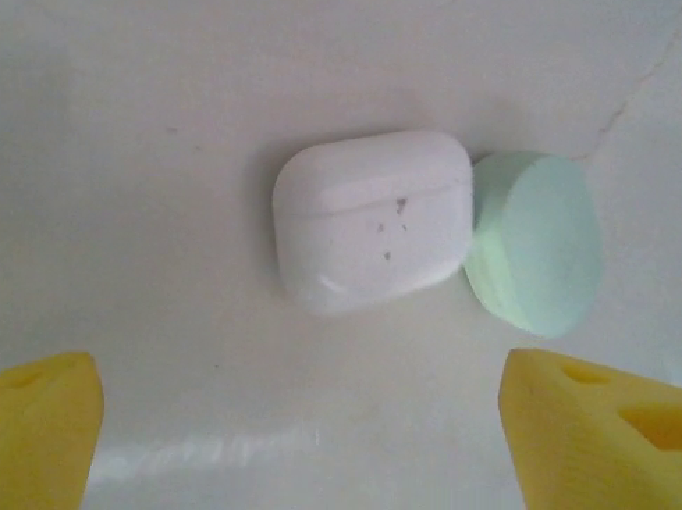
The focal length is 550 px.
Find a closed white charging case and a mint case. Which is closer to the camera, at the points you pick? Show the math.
Closed white charging case: pixel (373, 220), depth ≈ 13.5 cm
Mint case: pixel (535, 243), depth ≈ 15.7 cm
Depths: 13.5 < 15.7
Closer: closed white charging case
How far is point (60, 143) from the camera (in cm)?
11.9
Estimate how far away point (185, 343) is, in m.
0.139
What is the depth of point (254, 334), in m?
0.147
